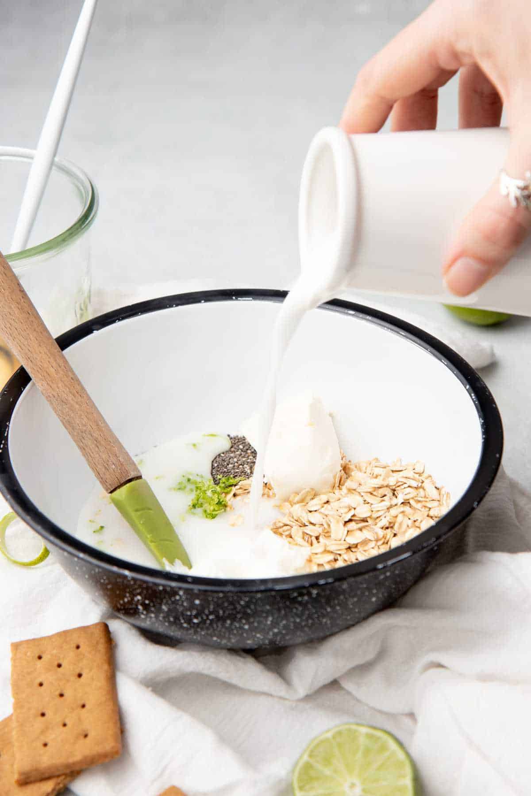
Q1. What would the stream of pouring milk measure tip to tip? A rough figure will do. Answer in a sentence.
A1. I'd put the stream of pouring milk at 4 inches.

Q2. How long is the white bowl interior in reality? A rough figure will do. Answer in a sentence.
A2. My estimate is 8 inches.

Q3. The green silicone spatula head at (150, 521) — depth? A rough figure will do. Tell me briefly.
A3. Estimated at 22 inches.

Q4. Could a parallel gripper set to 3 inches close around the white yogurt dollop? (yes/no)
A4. yes

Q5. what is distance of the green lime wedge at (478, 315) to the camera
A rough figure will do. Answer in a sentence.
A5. I'd say 30 inches.

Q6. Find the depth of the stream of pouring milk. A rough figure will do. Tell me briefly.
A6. Maybe 22 inches.

